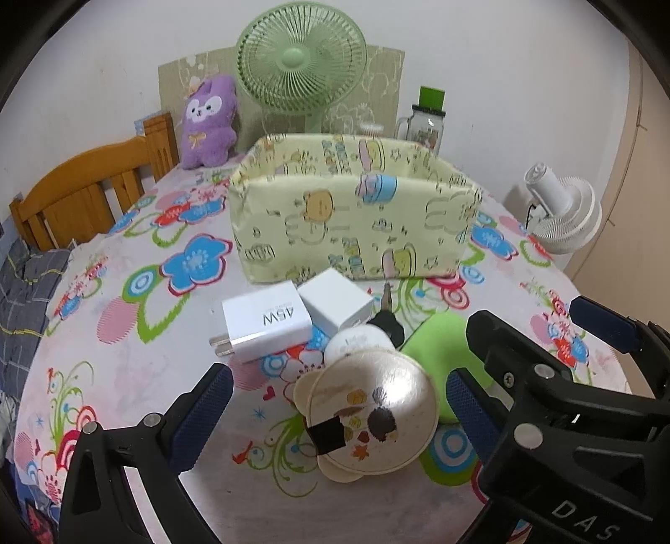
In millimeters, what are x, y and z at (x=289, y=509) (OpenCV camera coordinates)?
(-27, 121, 104)

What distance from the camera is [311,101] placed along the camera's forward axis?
33.3 centimetres

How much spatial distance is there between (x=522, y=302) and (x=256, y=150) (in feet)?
1.03

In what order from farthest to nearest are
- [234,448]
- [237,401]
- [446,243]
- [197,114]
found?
[197,114] > [446,243] > [237,401] > [234,448]

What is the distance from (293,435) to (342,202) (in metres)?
0.15

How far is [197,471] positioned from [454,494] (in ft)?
0.52

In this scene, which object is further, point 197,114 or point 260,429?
point 197,114

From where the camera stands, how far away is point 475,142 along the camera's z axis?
0.57 meters

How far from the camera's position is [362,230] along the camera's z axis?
0.19m

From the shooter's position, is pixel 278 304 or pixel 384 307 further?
pixel 384 307

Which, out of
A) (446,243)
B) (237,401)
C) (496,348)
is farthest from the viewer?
(446,243)

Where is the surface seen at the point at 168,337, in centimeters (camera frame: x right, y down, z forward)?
(-13.9, 3.7, 17.7)

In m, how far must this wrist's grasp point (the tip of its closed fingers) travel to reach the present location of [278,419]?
0.06

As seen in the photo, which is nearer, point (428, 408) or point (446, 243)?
point (428, 408)

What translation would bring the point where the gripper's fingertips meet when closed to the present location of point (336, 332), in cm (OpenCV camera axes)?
(0.0, -0.8, 4.3)

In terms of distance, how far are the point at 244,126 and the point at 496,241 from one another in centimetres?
58.9

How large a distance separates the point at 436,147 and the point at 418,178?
263mm

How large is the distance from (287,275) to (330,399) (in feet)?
0.38

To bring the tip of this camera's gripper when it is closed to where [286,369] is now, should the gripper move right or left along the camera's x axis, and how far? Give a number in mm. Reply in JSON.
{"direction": "left", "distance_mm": 35}

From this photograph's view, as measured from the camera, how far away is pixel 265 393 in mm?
155

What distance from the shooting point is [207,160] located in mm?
447

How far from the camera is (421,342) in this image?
0.18 m

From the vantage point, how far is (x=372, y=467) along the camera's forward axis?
11.5cm

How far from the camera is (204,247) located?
0.848ft

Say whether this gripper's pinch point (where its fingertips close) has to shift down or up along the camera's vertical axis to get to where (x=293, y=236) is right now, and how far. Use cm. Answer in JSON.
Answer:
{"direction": "up", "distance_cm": 7.5}

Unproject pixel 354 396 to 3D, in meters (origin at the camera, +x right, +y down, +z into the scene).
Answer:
(0.009, 0.056, 0.132)

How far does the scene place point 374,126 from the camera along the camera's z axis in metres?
0.48
